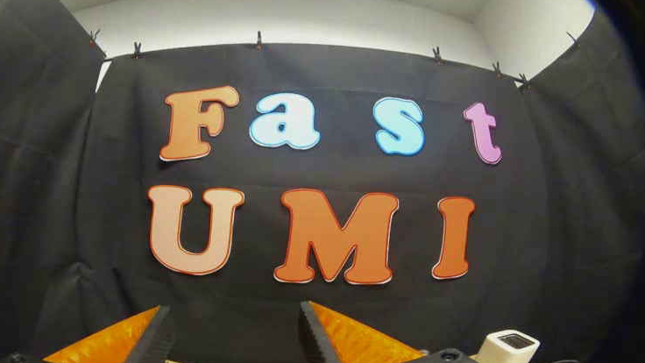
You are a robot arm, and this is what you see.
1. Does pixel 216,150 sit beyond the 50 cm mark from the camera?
Yes
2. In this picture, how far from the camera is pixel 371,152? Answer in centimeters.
Looks like 85.9 cm.
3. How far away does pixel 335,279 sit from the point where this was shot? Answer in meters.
0.748 m.
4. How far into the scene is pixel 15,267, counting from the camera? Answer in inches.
The camera is 13.2 in from pixel 15,267.
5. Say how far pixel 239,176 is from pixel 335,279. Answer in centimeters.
About 43.6 cm apart.
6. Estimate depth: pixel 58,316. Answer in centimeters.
Pixel 58,316 sits about 44.1 cm away.
